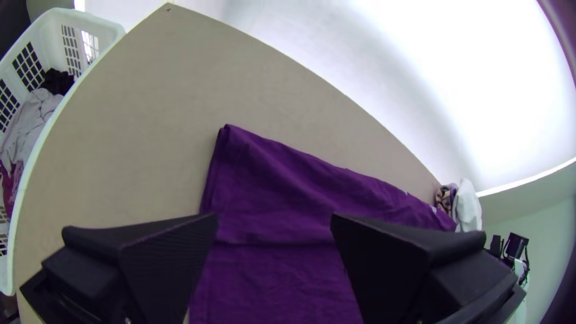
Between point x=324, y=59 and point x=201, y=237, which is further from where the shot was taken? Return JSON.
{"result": "point x=324, y=59"}
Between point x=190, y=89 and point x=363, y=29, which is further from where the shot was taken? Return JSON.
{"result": "point x=363, y=29"}
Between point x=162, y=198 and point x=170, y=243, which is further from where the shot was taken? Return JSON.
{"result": "point x=162, y=198"}
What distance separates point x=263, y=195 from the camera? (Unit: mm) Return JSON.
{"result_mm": 266}
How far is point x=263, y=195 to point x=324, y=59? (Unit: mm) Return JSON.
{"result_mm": 363}
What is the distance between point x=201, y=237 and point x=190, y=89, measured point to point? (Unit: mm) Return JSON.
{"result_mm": 249}
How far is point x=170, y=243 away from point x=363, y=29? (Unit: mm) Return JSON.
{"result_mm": 467}
